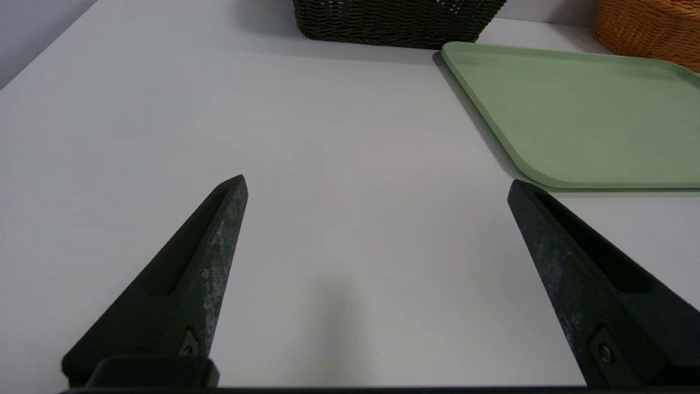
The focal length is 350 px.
Query: How far away from the viewer does the green tray located at (579, 115) sit?
A: 0.376 m B: 0.742 m C: 1.466 m
Result: A
Query: the surface at (494, 232) further than 0.1 m from cam
A: No B: Yes
Result: B
Query: Is the surface at (171, 254) nearer the camera than the surface at (332, 143), or is it the reverse?
A: the surface at (171, 254) B: the surface at (332, 143)
Result: A
